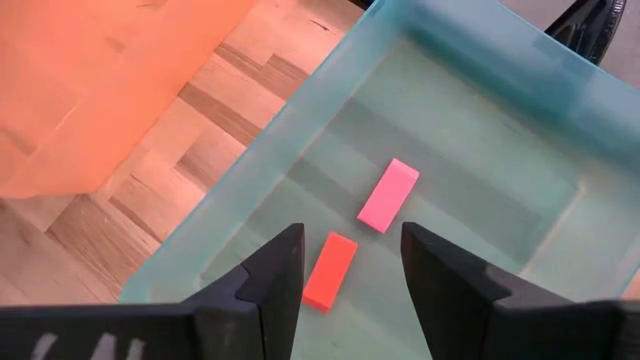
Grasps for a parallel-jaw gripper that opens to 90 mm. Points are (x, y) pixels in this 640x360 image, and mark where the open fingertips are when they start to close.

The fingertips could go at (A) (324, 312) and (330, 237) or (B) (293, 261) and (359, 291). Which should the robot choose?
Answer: B

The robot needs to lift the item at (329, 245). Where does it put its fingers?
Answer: [[300, 257], [357, 284]]

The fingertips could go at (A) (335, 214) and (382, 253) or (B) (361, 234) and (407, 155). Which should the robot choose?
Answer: B

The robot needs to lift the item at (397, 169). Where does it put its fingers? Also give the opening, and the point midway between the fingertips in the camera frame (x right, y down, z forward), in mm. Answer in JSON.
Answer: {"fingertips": [[361, 178], [414, 213]], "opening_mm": 44, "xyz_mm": [42, 11, 226]}

